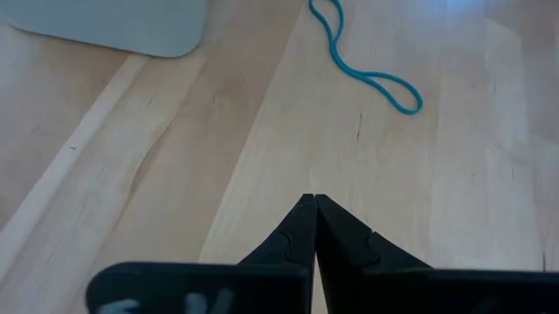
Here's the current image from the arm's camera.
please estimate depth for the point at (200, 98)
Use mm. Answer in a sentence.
The distance from the camera to the point at (200, 98) comes out to 189 mm.
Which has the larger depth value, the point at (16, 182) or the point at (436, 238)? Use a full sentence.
Given the point at (16, 182) and the point at (436, 238), the farther one from the lens is the point at (436, 238).
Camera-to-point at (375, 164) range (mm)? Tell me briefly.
The depth of the point at (375, 164) is 203 mm.
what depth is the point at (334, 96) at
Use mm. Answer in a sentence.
The distance from the camera to the point at (334, 96) comes out to 217 mm.
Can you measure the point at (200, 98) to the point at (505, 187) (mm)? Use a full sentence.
distance from the point at (200, 98) to the point at (505, 187) is roughly 245 mm
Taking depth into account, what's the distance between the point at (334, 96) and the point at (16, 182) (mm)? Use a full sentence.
A string stretched from the point at (334, 96) to the point at (16, 182) would measure 201 mm.
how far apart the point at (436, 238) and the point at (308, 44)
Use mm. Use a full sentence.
The point at (436, 238) and the point at (308, 44) sit about 174 mm from each other.
